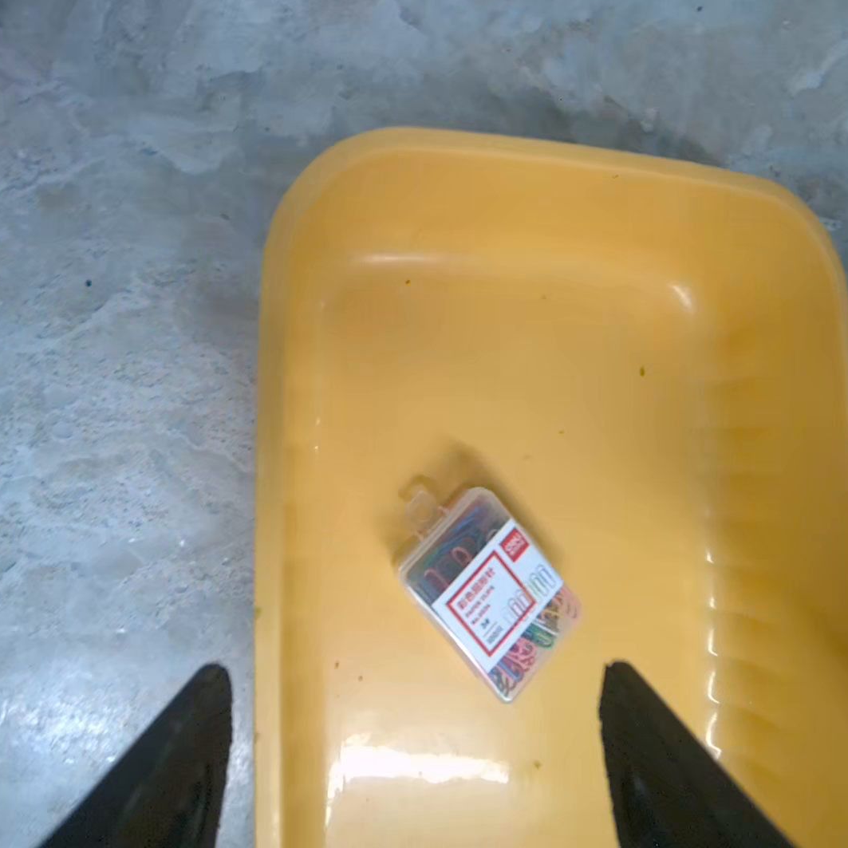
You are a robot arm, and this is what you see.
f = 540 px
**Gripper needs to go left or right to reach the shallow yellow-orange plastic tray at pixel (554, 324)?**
The answer is right.

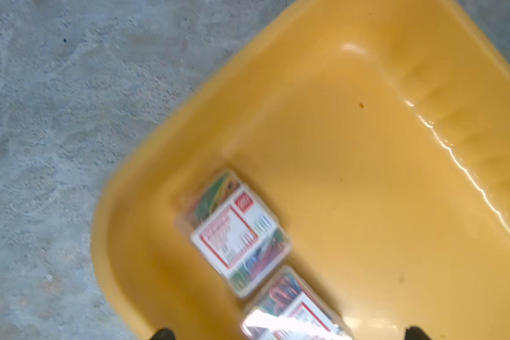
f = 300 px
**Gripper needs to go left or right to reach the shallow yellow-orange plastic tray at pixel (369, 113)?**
The answer is right.

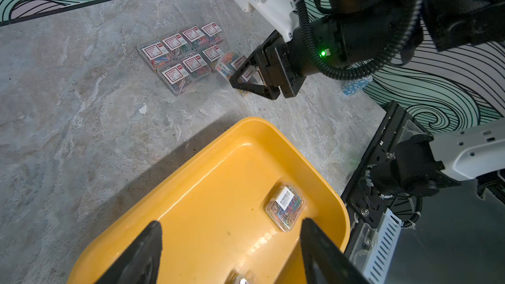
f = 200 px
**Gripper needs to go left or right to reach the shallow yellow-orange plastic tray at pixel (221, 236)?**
The answer is left.

